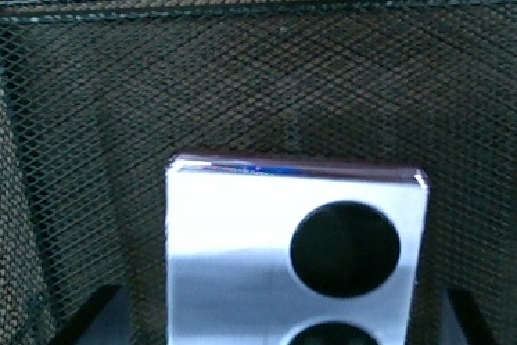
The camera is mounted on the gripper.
Input: Shift needed to aim at the small pale lilac phone located at column 294, row 286, excluding any forward motion in mm? Reply in plain English.
Output: Depth aside, aligning with the small pale lilac phone located at column 294, row 286 needs a move of 2 millimeters to the right and 9 millimeters up.
